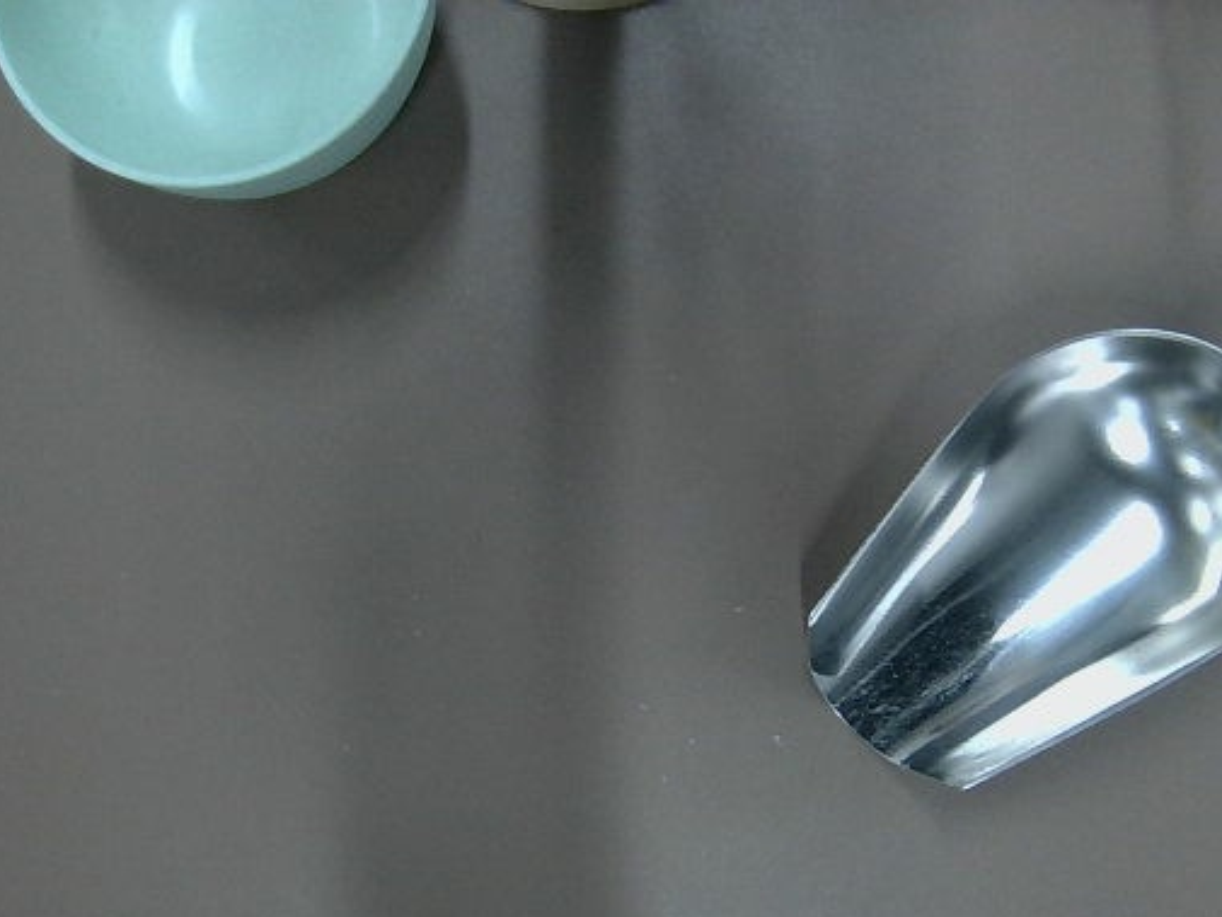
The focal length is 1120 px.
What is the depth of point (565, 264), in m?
0.365
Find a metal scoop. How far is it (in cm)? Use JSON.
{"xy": [1107, 521], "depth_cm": 32.4}
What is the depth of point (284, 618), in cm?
37.1
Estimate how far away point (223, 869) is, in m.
0.372
